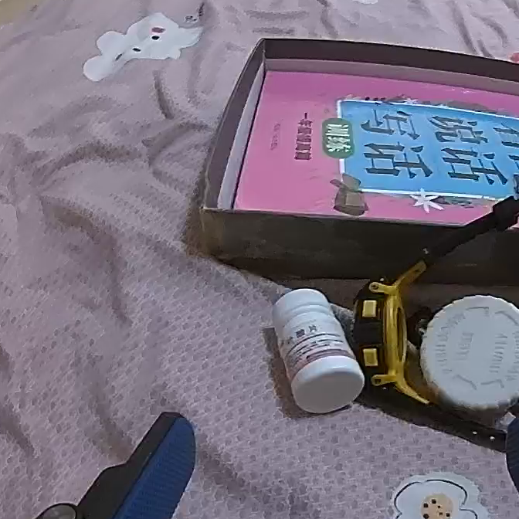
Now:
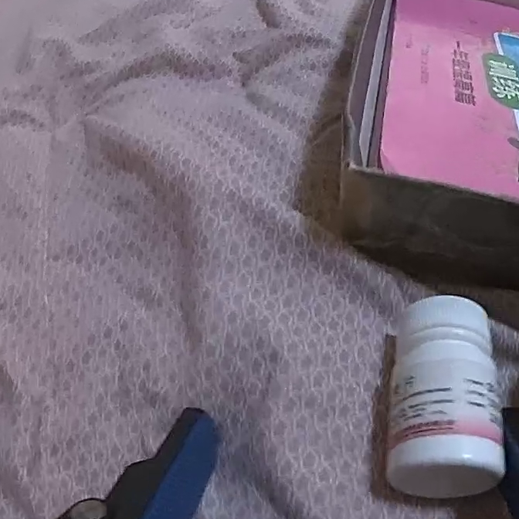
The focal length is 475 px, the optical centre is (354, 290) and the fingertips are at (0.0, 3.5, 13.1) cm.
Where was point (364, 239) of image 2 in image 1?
[223, 253]
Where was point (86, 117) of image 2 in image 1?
[40, 193]
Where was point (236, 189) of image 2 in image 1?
[143, 230]
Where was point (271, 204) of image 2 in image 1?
[164, 238]
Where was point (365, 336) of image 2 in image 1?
[224, 311]
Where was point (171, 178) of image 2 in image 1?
[103, 228]
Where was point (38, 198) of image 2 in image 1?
[13, 249]
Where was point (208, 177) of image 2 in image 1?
[126, 225]
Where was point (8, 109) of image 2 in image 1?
out of view
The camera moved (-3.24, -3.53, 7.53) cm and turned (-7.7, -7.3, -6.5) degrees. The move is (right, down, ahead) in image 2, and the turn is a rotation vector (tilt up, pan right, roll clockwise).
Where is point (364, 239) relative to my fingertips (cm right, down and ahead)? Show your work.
In image 1: (223, 253)
Lens distortion: too large to triangulate
Depth ≈ 13.6 cm
Right of the camera = (x - centre x) × depth / focal length = (364 - 354) × 13.6 / 475 = 0.3 cm
Down from the camera = (y - centre y) × depth / focal length = (239 - 290) × 13.6 / 475 = -1.5 cm
Offset = (right, down, depth) - fingertips = (0.3, -1.5, 13.6) - (0.0, 3.5, 13.1) = (0.3, -5.0, 0.5) cm
If I closed now, would that point be between the fingertips? no
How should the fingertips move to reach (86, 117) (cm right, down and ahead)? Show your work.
In image 1: (40, 193)
Lens distortion: too large to triangulate
Depth ≈ 17.2 cm
Right of the camera ≈ -11.7 cm
Down from the camera ≈ -7.5 cm
Offset = (right, down, depth) - fingertips = (-11.7, -7.5, 17.2) - (0.0, 3.5, 13.1) = (-11.7, -11.0, 4.1) cm
If I closed now, would that point be between the fingertips? no
